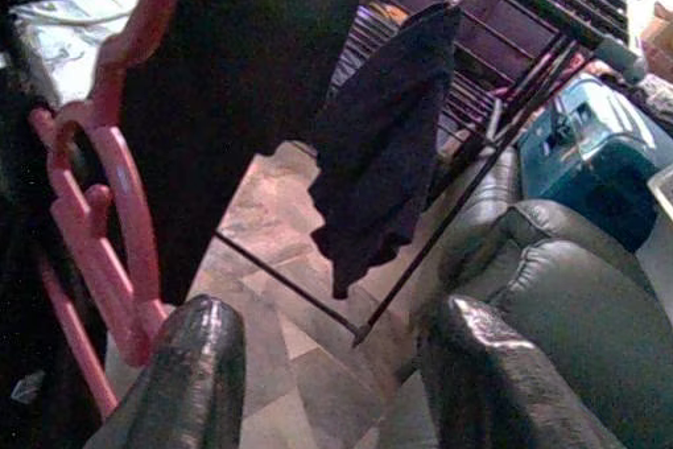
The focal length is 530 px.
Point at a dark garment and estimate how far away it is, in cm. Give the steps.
Location: (376, 131)
Edges: (349, 285), (394, 37)
Size in the image = √((394 − 349)² + (285 − 37)²) = 252 px
Physical size ≈ 29.6 cm
Depth = focal length × physical size / size in the image = 530 × 29.6 / 252 = 62.3 cm
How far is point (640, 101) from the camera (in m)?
1.348
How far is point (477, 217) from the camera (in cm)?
114.3
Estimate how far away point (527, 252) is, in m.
0.850
